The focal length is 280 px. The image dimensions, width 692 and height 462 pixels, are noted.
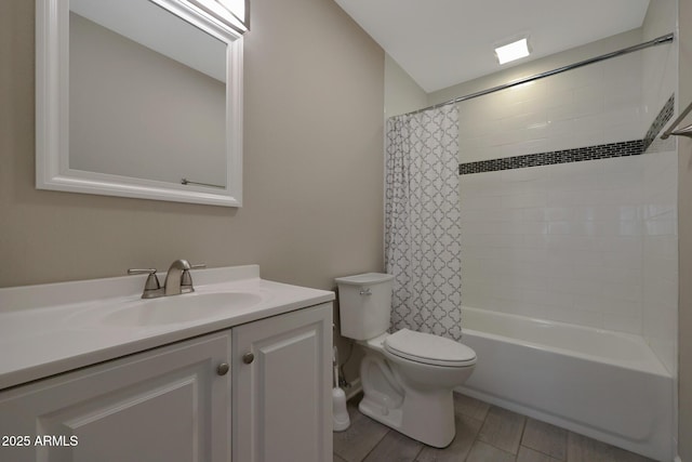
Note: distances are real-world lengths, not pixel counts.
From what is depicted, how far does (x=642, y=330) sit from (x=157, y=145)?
2982 millimetres

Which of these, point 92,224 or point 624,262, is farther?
point 624,262

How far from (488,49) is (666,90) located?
1.10 m

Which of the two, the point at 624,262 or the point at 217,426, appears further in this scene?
the point at 624,262

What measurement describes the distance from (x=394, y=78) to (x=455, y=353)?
82.5 inches

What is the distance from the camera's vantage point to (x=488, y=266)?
2471 mm

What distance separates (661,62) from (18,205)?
2892mm

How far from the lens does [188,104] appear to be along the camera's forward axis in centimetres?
113

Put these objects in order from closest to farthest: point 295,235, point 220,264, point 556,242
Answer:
point 220,264 < point 295,235 < point 556,242

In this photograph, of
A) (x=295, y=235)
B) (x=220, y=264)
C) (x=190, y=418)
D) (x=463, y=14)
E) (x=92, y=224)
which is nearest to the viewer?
(x=190, y=418)

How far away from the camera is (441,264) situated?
1861 millimetres

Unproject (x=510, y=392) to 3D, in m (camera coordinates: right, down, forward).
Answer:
(1.02, 0.99, 1.70)

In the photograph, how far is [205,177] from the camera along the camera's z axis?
116 centimetres

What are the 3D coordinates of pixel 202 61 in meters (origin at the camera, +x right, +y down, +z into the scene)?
(-0.60, -0.71, 1.16)

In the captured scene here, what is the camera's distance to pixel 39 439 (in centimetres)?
46

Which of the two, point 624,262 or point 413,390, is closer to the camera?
point 413,390

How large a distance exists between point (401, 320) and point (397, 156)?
123 centimetres

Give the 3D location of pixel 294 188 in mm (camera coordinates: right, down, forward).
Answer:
(-277, -228, 1490)

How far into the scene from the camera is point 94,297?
867mm

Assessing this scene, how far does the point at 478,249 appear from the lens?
99.3 inches

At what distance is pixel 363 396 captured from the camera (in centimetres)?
177

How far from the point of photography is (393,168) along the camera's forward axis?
2113mm

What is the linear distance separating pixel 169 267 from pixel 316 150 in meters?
0.97
